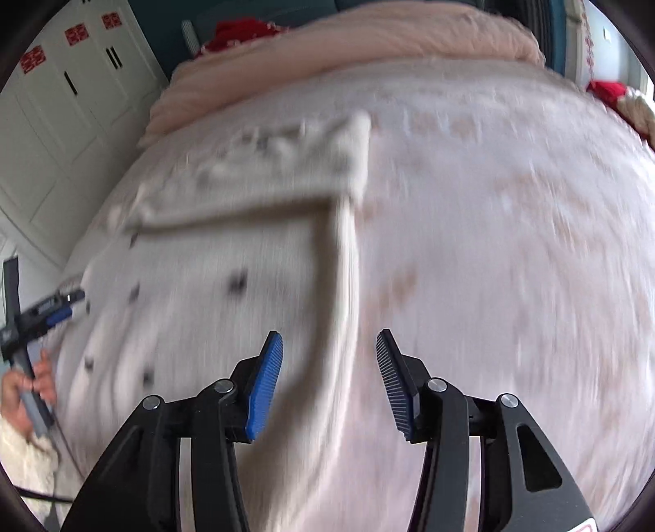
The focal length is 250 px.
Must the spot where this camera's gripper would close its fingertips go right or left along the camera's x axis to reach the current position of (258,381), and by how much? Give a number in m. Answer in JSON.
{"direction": "left", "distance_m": 0.025}

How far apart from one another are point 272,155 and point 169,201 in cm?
18.8

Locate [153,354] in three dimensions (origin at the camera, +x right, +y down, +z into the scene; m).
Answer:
(-0.165, 0.074, 0.189)

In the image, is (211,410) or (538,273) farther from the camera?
(538,273)

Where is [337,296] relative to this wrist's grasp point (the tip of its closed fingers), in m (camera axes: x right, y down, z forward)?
(0.006, -0.022, 0.052)

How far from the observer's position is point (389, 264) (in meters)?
0.19

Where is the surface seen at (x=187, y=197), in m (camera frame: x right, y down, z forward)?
(-0.209, -0.116, 0.323)

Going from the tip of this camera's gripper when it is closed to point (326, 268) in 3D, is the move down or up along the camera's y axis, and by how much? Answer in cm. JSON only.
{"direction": "up", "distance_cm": 4.2}

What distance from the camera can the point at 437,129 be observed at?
28.5cm

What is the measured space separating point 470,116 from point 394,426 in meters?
0.42

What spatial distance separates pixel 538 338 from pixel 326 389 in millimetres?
151

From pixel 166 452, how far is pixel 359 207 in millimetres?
229

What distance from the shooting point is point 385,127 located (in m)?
0.31

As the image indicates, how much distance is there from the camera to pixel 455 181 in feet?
0.73

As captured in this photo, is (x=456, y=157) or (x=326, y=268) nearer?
(x=326, y=268)

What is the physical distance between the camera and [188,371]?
17.1 centimetres

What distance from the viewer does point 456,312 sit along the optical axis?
0.509 feet

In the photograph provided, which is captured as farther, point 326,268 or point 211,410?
point 326,268

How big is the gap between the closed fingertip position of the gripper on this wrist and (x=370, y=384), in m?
0.04

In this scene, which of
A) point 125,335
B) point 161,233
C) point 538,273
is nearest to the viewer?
point 538,273

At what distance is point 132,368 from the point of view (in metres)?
0.19

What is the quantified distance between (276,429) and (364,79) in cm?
67.8

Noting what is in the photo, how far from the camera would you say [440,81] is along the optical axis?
0.41 metres

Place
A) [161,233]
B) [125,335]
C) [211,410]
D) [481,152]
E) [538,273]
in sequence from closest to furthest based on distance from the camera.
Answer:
[211,410]
[538,273]
[125,335]
[481,152]
[161,233]

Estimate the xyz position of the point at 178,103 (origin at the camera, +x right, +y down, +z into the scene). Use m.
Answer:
(-0.540, -0.621, 0.635)

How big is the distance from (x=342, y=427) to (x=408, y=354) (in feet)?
0.20

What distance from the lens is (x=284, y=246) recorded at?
0.709ft
